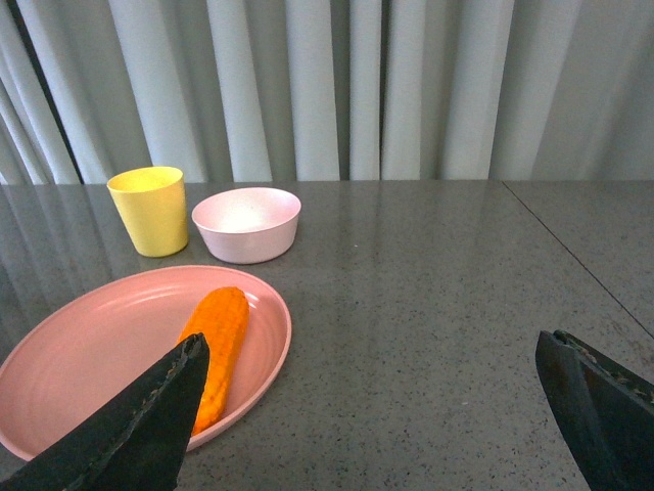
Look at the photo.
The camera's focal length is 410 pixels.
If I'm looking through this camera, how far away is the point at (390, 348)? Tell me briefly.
It's roughly 32.5 cm from the lens.
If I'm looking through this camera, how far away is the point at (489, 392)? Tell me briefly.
It's roughly 28.5 cm from the lens.
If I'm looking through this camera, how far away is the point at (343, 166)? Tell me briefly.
It's roughly 66.4 cm from the lens.
